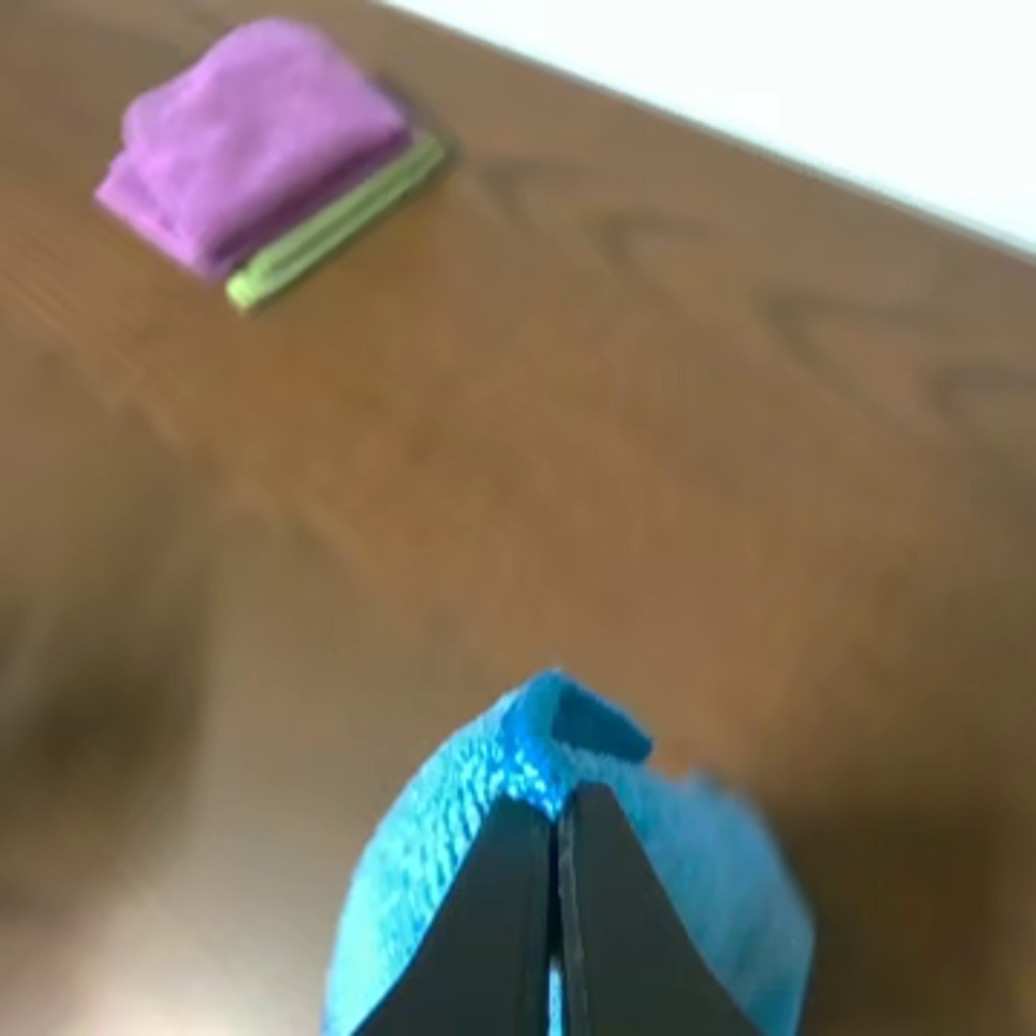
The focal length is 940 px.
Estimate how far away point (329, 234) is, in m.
0.531
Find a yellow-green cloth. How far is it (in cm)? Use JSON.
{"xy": [315, 240], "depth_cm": 52.7}
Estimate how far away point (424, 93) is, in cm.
61.4
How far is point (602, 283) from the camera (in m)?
0.519
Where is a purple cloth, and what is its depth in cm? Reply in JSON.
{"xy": [271, 128], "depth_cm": 51.0}
